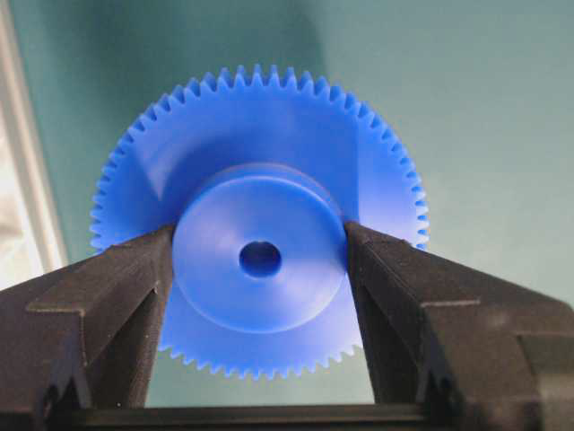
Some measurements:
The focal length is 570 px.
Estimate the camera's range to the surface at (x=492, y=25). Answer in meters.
Approximately 0.226 meters.

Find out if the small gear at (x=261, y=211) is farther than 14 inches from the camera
Nope

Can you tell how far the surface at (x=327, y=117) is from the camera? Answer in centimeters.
16.1 centimeters or so.

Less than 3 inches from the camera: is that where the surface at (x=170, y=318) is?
Nope

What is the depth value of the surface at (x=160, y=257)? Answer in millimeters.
That's 150 millimeters.

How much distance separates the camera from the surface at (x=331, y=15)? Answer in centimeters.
22.3 centimeters.

